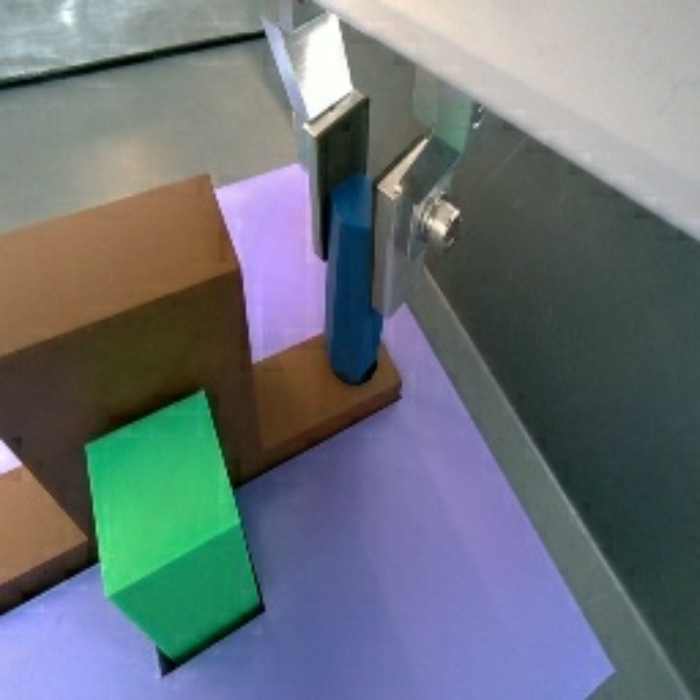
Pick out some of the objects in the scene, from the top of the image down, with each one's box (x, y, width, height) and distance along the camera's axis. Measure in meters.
brown block: [0, 178, 260, 363]; 0.093 m
brown block: [254, 336, 148, 134]; 0.168 m
green block: [88, 391, 174, 273]; 0.098 m
brown block: [0, 468, 88, 144]; 0.134 m

